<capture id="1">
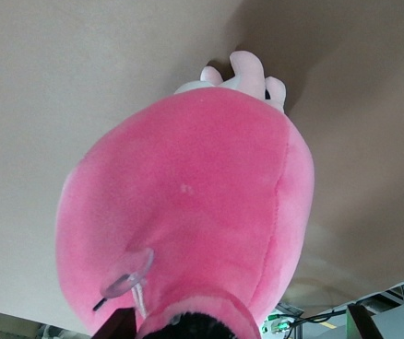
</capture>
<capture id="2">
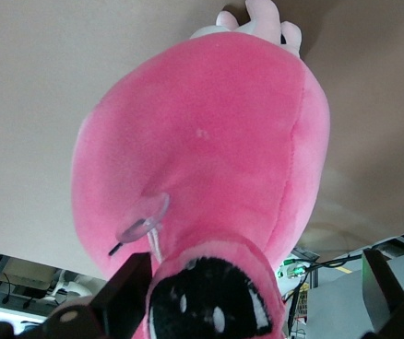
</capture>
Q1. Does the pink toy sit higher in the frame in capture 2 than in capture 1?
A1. yes

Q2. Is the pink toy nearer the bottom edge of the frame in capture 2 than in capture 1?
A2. no

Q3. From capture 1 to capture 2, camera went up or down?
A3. down

